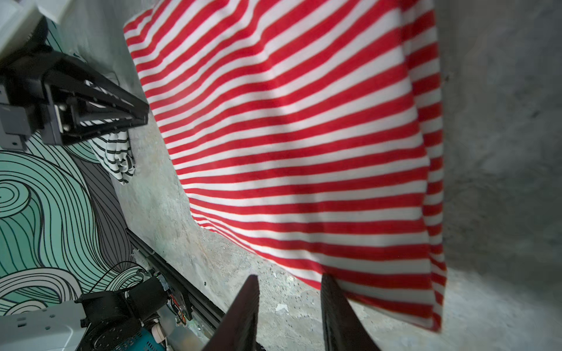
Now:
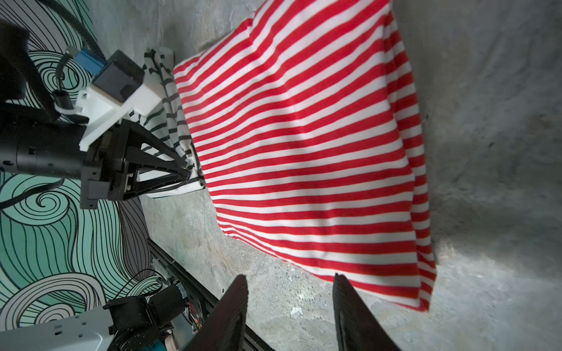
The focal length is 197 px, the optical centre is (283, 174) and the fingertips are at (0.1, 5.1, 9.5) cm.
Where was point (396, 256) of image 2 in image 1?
[402, 263]
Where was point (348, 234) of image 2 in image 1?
[340, 234]
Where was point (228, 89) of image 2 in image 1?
[191, 51]
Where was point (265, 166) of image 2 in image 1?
[240, 149]
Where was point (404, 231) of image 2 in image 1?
[414, 232]
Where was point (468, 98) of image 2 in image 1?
[509, 49]
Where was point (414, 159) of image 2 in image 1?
[429, 136]
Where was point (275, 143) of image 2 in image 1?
[251, 120]
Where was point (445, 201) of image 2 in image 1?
[464, 190]
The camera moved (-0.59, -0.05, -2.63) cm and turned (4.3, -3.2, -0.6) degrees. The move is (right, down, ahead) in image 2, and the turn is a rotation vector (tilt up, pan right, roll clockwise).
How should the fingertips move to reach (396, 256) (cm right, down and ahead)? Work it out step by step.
Match in image 1: (402, 263)
Lens distortion: small
Corrected for the turn = (402, 263) rotated by (-4.3, 3.2, 0.6) degrees = (422, 287)
Shift in y = 287 - 256 = 31 px
Pixels from centre = 287 - 174 = 113 px
Depth = (focal length × move down - pixels from centre × move ahead) / shift = (197 × (-0.05) - 113 × (-2.63)) / 31 = (-9.85 - (-297.19)) / 31 = 287.34 / 31 = 9.3 cm
Right of the camera ≈ 5.3 cm
Down from the camera ≈ 3.6 cm
From the fingertips = (right, down, depth) - fingertips = (5.3, 3.6, 9.3) - (0.1, 5.1, 9.5) = (5.2, -1.5, -0.2) cm
If I closed now, would that point be between the fingertips? no
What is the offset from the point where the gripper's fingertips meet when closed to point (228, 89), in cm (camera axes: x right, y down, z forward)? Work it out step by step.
Match in image 1: (191, 51)
Lens distortion: small
Corrected for the turn = (191, 51) rotated by (-4.3, 3.2, 0.6) degrees = (209, 72)
Shift in x = 209 - 228 = -19 px
Pixels from centre = 209 - 283 = -74 px
Depth = (focal length × move right - pixels from centre × move ahead) / shift = (197 × (-0.59) - (-74) × (-2.63)) / (-19) = (-116.23 - 194.62) / (-19) = -310.85 / (-19) = 16.4 cm
Right of the camera ≈ -4.6 cm
Down from the camera ≈ -6.6 cm
From the fingertips = (right, down, depth) - fingertips = (-4.6, -6.6, 16.4) - (0.1, 5.1, 9.5) = (-4.7, -11.7, 6.9) cm
If I closed now, would that point be between the fingertips? no
